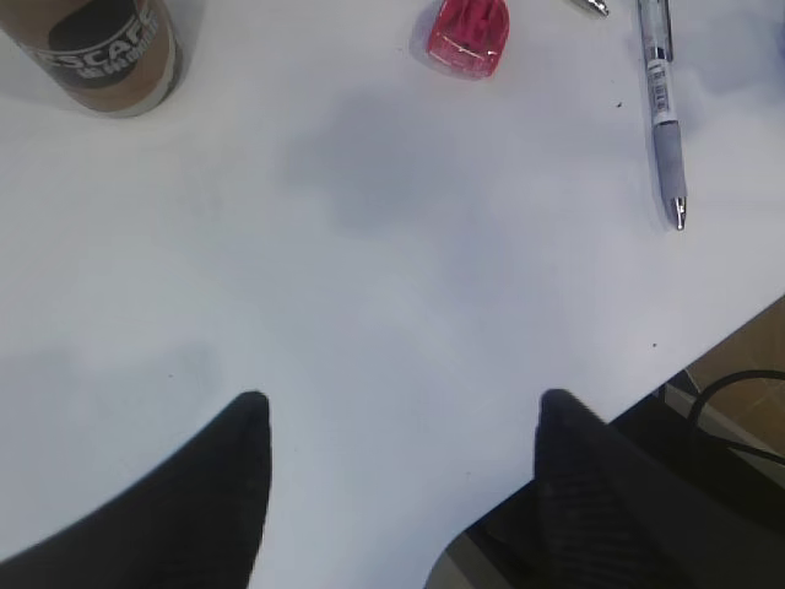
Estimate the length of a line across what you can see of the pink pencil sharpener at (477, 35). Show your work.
Physical size ≈ 3.6 cm
Edges: (434, 21), (504, 45)
Size in the image = √((504 − 434)² + (45 − 21)²) = 74 px
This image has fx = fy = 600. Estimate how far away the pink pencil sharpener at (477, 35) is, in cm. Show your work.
Depth = focal length × physical size / size in the image = 600 × 3.6 / 74 = 29.2 cm
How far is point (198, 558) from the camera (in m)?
0.082
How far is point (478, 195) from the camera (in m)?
0.305
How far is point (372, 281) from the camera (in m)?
0.294
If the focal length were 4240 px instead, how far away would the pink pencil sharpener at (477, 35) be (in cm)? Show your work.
Depth = focal length × physical size / size in the image = 4240 × 3.6 / 74 = 206.3 cm
